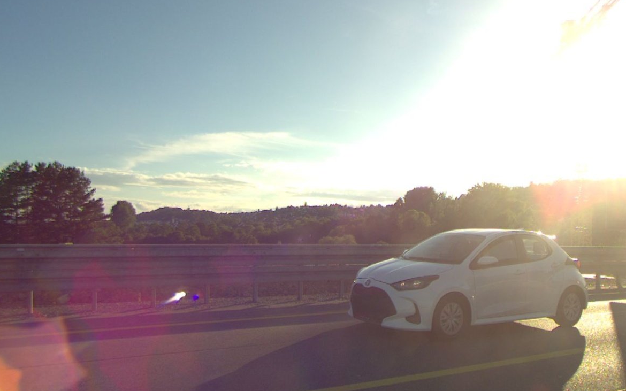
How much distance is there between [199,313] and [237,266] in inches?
76.3

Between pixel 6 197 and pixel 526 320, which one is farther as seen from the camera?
pixel 6 197

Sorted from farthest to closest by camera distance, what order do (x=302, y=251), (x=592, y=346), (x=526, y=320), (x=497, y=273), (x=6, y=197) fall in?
(x=6, y=197), (x=302, y=251), (x=526, y=320), (x=497, y=273), (x=592, y=346)

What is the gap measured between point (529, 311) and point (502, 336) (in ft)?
3.30

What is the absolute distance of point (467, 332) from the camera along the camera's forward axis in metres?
7.28

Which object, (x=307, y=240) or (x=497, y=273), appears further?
(x=307, y=240)

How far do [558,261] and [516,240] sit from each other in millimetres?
890

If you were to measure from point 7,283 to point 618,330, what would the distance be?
948 cm

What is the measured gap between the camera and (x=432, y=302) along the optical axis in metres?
7.31

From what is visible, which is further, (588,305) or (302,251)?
(302,251)

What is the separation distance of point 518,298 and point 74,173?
80586mm

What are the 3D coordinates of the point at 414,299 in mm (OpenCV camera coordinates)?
(1460, 1429, 7417)

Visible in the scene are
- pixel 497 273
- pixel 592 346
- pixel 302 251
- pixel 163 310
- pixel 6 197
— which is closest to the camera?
pixel 592 346

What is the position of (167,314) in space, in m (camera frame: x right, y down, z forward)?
(-2.27, 1.80, 8.22)

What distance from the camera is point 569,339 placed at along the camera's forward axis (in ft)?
22.0

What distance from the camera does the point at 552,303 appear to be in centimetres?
803

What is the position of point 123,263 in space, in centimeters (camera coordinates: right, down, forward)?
(-333, 116, 931)

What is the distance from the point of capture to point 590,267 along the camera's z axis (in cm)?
853

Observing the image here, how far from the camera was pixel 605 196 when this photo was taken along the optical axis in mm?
17584

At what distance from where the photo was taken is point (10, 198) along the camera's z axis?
252 feet

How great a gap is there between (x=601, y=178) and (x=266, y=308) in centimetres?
1370

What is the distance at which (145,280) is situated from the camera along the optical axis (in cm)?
946

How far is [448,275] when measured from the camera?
7.26m
